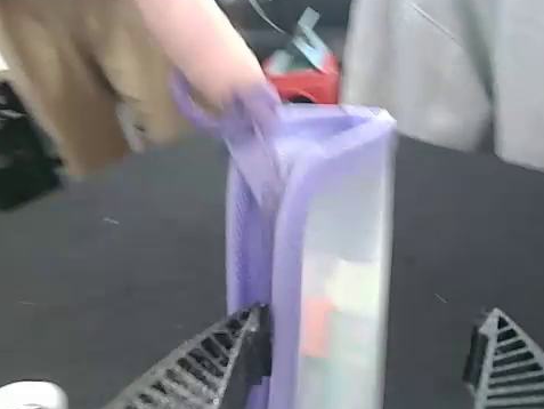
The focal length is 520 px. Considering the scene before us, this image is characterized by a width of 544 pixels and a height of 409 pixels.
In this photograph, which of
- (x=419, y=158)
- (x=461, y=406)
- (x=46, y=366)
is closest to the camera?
(x=461, y=406)

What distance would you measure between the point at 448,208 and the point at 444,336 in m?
0.167

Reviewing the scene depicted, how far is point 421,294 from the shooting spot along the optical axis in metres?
0.408

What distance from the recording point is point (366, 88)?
2.559 feet

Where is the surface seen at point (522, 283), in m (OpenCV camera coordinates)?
(0.197, 0.062, 0.393)

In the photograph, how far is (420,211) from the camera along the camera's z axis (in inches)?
19.80

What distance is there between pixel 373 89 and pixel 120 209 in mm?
407

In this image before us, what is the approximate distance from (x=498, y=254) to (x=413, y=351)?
129 mm

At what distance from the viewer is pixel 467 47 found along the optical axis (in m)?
0.663

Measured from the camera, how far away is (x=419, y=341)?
36.8 centimetres

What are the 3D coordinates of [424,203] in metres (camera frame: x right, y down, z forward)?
(0.155, -0.001, 0.513)

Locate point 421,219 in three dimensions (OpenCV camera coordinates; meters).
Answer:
(0.145, 0.015, 0.492)

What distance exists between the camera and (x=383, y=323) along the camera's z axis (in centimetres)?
38.9

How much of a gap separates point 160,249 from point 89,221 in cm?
13.5

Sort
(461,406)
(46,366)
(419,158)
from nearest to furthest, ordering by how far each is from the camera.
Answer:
(461,406)
(46,366)
(419,158)

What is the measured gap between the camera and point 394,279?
42.9 cm

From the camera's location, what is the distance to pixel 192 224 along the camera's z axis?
0.575 m

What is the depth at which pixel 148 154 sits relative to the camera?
761 millimetres

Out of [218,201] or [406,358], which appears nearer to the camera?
[406,358]

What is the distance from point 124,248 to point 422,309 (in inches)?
12.83

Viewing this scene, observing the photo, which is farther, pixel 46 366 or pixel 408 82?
pixel 408 82

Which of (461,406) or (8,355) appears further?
(8,355)

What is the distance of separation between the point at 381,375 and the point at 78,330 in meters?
0.272
